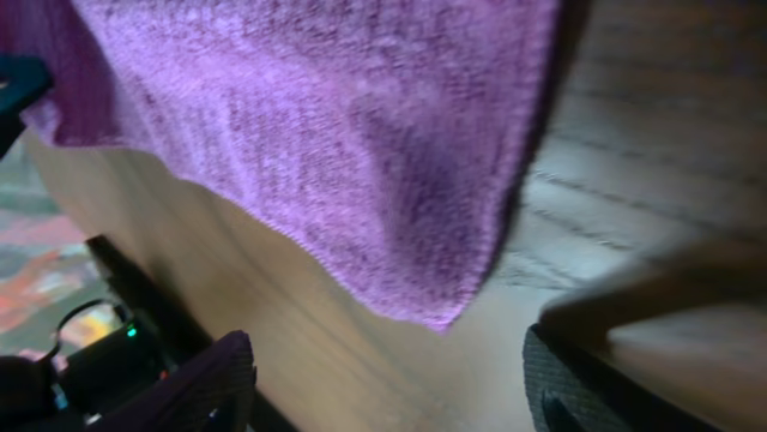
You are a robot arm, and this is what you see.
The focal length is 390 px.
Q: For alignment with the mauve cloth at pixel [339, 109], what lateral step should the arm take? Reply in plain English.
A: Compared with the fingertips, the mauve cloth at pixel [339, 109] sits off to the side by 1.1 cm left.
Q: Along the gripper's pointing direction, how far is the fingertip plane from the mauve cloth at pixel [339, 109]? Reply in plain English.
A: For the fingertips to be even with the mauve cloth at pixel [339, 109], the arm must advance 3.3 cm.
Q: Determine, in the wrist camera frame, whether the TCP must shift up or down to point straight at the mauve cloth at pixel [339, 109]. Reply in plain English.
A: To aim directly at the mauve cloth at pixel [339, 109], the end effector must shift, in its own camera frame, up.
